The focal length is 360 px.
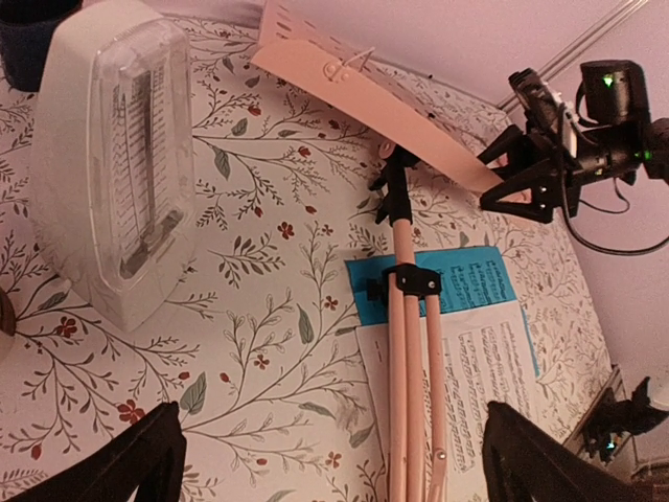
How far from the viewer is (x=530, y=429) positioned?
0.072 metres

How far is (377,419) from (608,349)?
739 mm

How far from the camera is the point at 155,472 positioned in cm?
7.7

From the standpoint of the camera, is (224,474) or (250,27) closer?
(224,474)

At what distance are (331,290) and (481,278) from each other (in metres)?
0.238

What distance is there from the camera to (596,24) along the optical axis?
0.580 m

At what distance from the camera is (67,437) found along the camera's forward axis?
172mm

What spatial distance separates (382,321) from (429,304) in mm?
53

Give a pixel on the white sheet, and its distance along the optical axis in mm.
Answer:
(491, 377), 392 mm

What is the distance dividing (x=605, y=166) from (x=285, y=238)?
0.333 metres

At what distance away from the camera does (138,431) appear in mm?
71

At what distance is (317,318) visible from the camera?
31.1 centimetres

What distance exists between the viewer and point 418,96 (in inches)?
23.14

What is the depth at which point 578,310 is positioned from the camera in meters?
0.604

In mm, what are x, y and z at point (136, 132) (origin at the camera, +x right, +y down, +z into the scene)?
(-78, -45, 122)

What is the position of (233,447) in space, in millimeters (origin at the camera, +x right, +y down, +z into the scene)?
(-73, 148, 229)

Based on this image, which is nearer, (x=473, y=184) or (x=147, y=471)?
(x=147, y=471)

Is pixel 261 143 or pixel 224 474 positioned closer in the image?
pixel 224 474
